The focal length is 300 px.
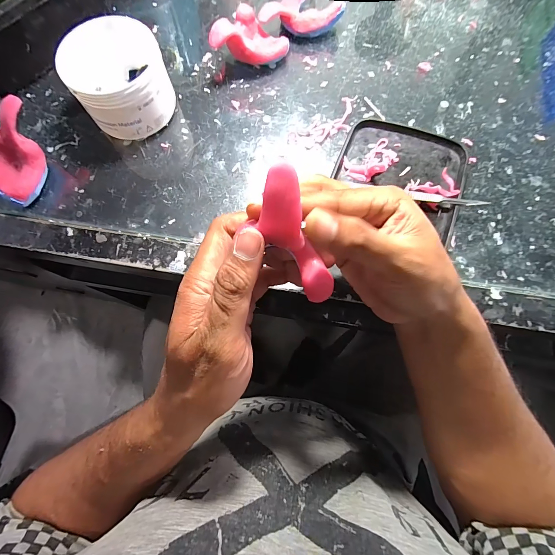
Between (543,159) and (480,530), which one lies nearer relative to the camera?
(480,530)

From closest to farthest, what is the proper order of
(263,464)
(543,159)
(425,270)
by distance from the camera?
(425,270)
(263,464)
(543,159)

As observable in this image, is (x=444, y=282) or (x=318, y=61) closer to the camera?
(x=444, y=282)

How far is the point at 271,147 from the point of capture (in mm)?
317

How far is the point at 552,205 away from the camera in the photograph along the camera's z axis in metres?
0.296

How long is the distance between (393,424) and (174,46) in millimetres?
581

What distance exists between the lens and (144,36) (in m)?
0.276

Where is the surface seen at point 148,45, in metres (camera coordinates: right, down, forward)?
(-0.120, -0.214, 0.277)

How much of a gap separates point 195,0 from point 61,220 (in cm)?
31.8

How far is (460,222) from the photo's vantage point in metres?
0.292

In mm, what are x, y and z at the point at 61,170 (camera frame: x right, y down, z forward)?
(-228, -112, 312)

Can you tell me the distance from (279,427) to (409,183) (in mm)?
275

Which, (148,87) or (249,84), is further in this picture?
(249,84)

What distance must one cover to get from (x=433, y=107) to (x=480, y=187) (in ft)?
0.339

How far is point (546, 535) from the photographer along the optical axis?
8.84 inches

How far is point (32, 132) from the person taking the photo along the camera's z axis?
12.49 inches

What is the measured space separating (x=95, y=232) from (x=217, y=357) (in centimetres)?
22.0

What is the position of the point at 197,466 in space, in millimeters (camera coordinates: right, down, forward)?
(-65, 154, 241)

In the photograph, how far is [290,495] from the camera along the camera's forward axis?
0.222 m

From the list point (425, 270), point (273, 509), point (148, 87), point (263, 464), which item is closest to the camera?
point (425, 270)

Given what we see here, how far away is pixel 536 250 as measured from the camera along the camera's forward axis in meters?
0.284

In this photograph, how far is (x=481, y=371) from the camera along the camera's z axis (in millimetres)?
213

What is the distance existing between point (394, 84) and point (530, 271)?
23.9 cm
